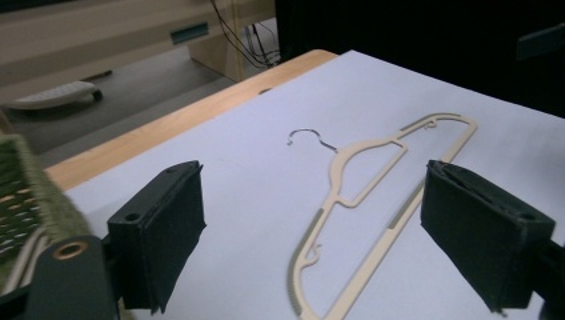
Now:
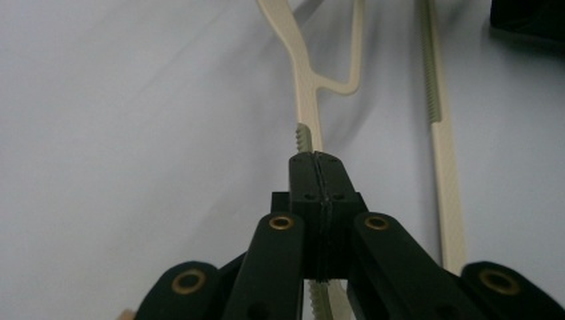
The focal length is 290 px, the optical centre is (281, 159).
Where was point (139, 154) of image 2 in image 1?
[320, 235]
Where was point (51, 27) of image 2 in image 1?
[252, 150]
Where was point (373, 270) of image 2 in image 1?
on the gripper
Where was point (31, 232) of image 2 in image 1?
[262, 268]
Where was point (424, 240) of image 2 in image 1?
[492, 313]
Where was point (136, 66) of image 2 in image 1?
[309, 184]
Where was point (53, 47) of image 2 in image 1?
[255, 163]
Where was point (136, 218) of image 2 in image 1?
[325, 271]
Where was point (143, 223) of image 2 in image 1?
[329, 275]
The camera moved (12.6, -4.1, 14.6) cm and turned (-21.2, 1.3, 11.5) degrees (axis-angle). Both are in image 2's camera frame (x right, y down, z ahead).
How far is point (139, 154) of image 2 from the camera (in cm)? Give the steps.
In image 1: (320, 235)
Lens distortion: small
With the camera's turn undone = (320, 235) rotated by (21.2, -1.3, -11.5) degrees = (316, 118)
Disparity in x = 316 - 139 = 177 px
Pixels from centre = 316 - 281 = 35 px
Depth = (focal length * move right - pixels from centre * move ahead) / disparity = (290 * 12.6 - 35 * 14.6) / 177 = (3654 - 511) / 177 = 3143 / 177 = 17.8 cm
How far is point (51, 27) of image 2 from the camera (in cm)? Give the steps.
In image 1: (252, 150)
Lens distortion: small
With the camera's turn undone = (252, 150) rotated by (21.2, -1.3, -11.5) degrees = (230, 44)
Disparity in x = 230 - 51 = 179 px
Pixels from centre = 230 - 281 = -51 px
Depth = (focal length * move right - pixels from centre * move ahead) / disparity = (290 * 12.6 - (-51) * 14.6) / 179 = (3654 - (-744.6)) / 179 = 4398.6 / 179 = 24.6 cm
